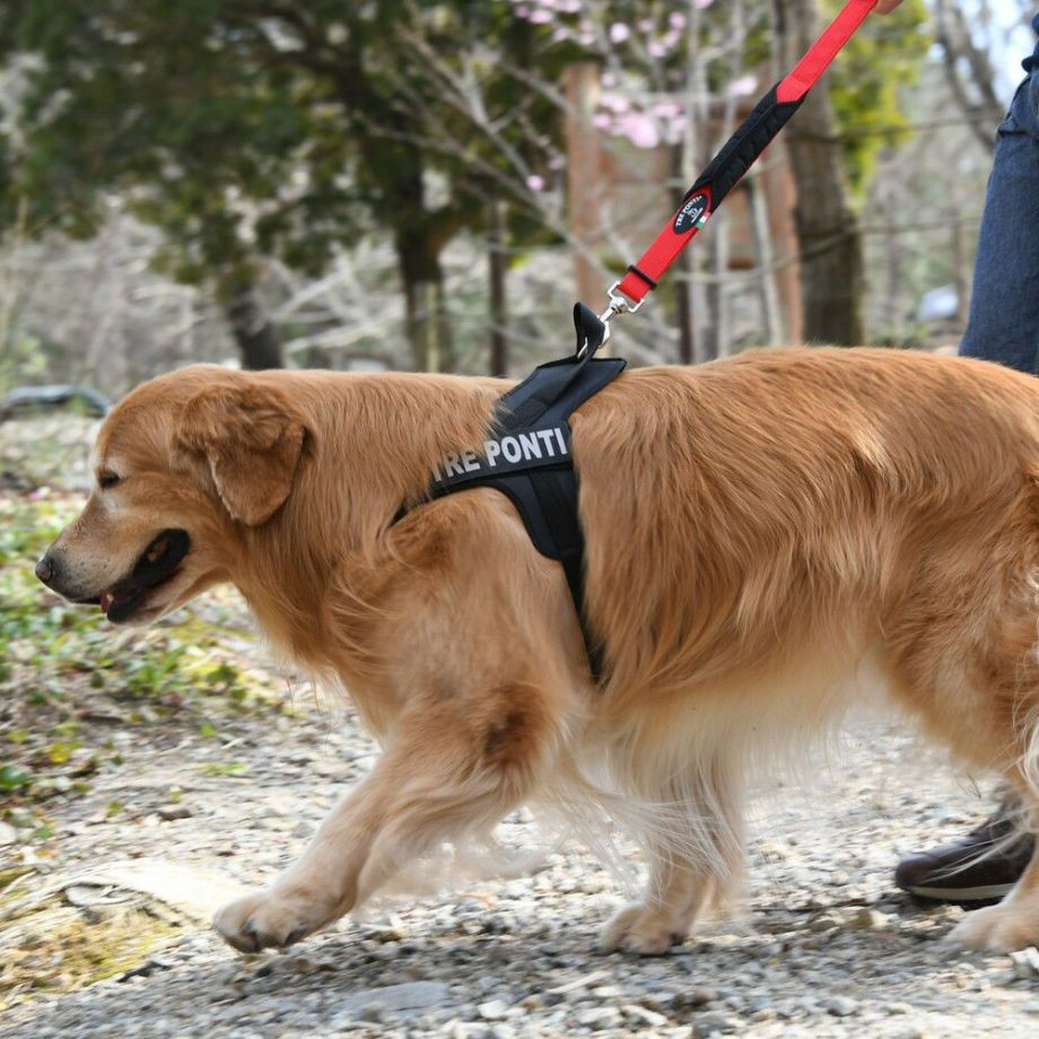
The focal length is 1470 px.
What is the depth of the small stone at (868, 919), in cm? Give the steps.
Edge pixels: (847, 922), (890, 923)
True size ~ 10.3 cm
Size in pixels = sqrt((890 - 847)**2 + (923 - 922)**2) = 43 px
Distance = focal length * true size / size in pixels = 1470 * 10.3 / 43 = 352.1 cm
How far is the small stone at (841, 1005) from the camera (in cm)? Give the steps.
Edge pixels: (824, 1005), (858, 1005)
True size ~ 6.7 cm
Size in pixels = 858 - 824 = 34 px
Distance = focal length * true size / size in pixels = 1470 * 6.7 / 34 = 289.7 cm
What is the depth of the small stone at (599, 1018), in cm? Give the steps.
Edge pixels: (577, 1021), (621, 1016)
True size ~ 8.8 cm
Size in pixels = sqrt((621 - 577)**2 + (1021 - 1016)**2) = 44 px
Distance = focal length * true size / size in pixels = 1470 * 8.8 / 44 = 294.0 cm
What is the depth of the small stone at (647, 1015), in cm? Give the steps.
Edge pixels: (619, 1008), (668, 1023)
True size ~ 10.0 cm
Size in pixels = sqrt((668 - 619)**2 + (1023 - 1008)**2) = 51 px
Distance = focal length * true size / size in pixels = 1470 * 10.0 / 51 = 288.2 cm
